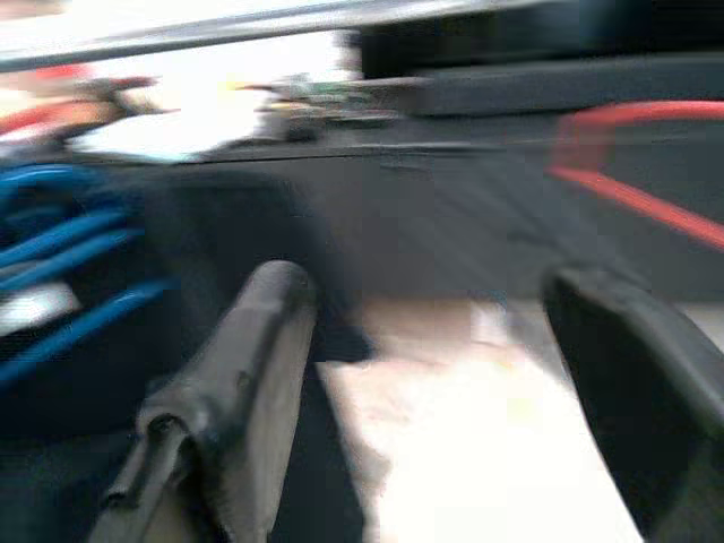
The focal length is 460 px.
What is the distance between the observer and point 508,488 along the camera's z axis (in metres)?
0.844

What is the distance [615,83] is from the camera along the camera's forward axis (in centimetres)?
82.0

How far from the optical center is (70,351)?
26.5cm

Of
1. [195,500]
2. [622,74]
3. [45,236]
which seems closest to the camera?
[195,500]

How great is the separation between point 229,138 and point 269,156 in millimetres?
146

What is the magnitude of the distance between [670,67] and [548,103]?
210 mm

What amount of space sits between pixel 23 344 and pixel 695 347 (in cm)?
30.0

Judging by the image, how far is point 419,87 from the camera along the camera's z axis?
34.25 inches

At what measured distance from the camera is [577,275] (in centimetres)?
8.7

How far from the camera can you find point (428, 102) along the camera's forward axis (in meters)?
0.880

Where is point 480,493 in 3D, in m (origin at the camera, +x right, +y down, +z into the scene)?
(0.217, 0.422, 0.849)

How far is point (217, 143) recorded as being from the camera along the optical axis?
93.8 cm

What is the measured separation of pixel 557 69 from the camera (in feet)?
2.712

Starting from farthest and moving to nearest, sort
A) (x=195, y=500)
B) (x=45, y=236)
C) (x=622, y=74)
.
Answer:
(x=622, y=74), (x=45, y=236), (x=195, y=500)

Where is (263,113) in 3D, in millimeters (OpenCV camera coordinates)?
(-220, -335, 1006)

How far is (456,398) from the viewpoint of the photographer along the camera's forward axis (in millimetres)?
874

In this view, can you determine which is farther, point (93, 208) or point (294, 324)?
point (93, 208)

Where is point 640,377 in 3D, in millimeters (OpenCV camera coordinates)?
(41, 16, 67)

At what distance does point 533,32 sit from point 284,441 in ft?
3.124

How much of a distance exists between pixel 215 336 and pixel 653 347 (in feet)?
0.209

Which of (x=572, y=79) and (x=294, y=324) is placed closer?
(x=294, y=324)
